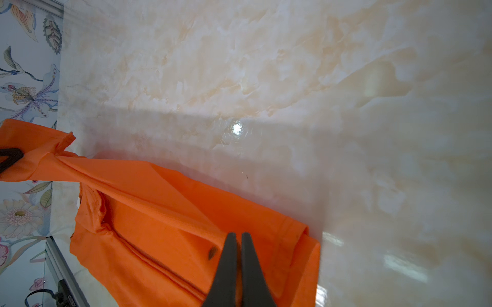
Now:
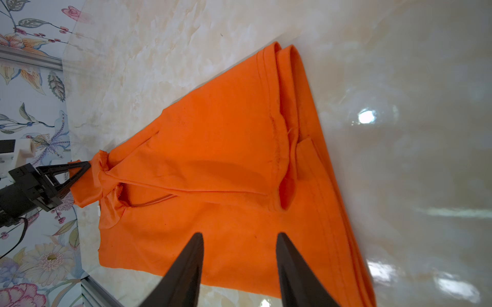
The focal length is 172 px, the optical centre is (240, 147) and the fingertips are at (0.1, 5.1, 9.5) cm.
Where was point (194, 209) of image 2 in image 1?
[174, 297]
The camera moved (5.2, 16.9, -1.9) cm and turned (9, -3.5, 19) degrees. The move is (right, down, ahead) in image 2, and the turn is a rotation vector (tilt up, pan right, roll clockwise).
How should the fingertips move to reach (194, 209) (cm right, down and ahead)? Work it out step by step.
In image 1: (174, 297)
Lens distortion: small
With the camera's turn undone = (174, 297) rotated by (-9, 3.5, -19) degrees = (240, 365)
Parallax in y = 365 - 209 = 156 px
Pixels from centre = 365 - 147 = 218 px
Depth = (focal length * move down - pixels from centre * move ahead) / parallax = (172 * 16.9 - 218 * (-1.9)) / 156 = (2906.8 - (-414.2)) / 156 = 3321 / 156 = 21.3 cm
Right of the camera ≈ -5.7 cm
Down from the camera ≈ 7.2 cm
From the fingertips = (right, down, depth) - fingertips = (-5.7, 7.2, 21.3) - (0.1, 5.1, 9.5) = (-5.8, 2.1, 11.8) cm
Is that point where the fingertips would close? no
